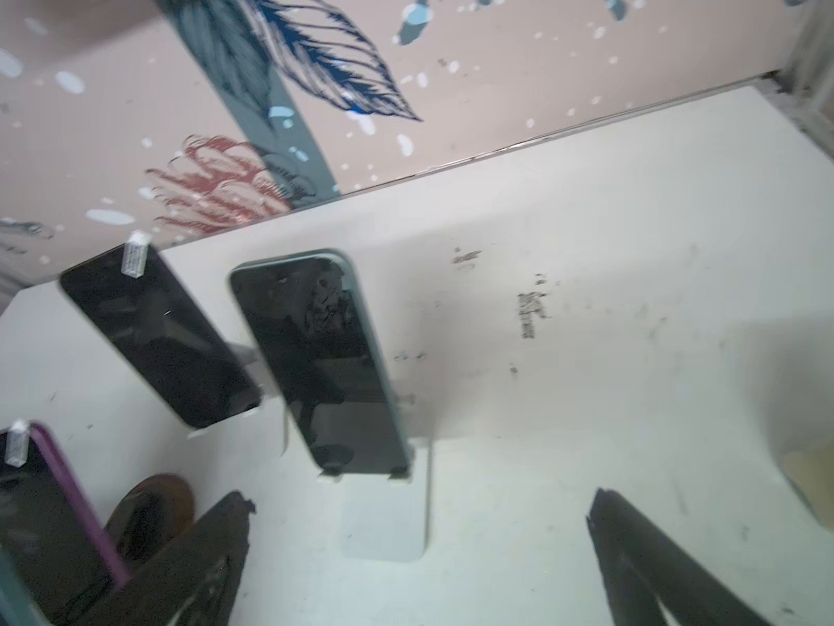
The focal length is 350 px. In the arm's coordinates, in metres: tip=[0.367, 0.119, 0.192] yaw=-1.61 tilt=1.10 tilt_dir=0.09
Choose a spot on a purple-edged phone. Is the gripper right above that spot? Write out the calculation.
Purple-edged phone: at (30, 503)
Going straight down, the gripper lands at: (491, 553)
Error right in the image ≈ -0.296 m
Error up in the image ≈ 0.023 m
Image right, in the arm's axes = (cos(yaw), sin(yaw)) = (cos(-1.61), sin(-1.61)) = (-0.039, -0.999)
Image up, in the arm's axes = (-sin(yaw), cos(yaw)) = (0.999, -0.039)
Move = error right · image right + error up · image up = -0.296 · (-0.039, -0.999) + 0.023 · (0.999, -0.039) = (0.035, 0.295) m
Target = tip + move = (0.367, 0.119) + (0.035, 0.295) = (0.402, 0.414) m
Distance to move = √(0.035² + 0.295²) = 0.297 m
Lined up (within 0.02 m)? 0.297 ≥ 0.02, so no
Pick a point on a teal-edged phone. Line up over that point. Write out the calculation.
Teal-edged phone: at (297, 296)
Going straight down, the gripper lands at: (491, 553)
Error right in the image ≈ -0.072 m
Error up in the image ≈ 0.095 m
Image right, in the arm's axes = (cos(yaw), sin(yaw)) = (cos(-1.61), sin(-1.61)) = (-0.039, -0.999)
Image up, in the arm's axes = (-sin(yaw), cos(yaw)) = (0.999, -0.039)
Move = error right · image right + error up · image up = -0.072 · (-0.039, -0.999) + 0.095 · (0.999, -0.039) = (0.098, 0.068) m
Target = tip + move = (0.367, 0.119) + (0.098, 0.068) = (0.465, 0.187) m
Distance to move = √(0.098² + 0.068²) = 0.119 m
Lined up to begin with (within 0.02 m)? 0.119 ≥ 0.02, so no
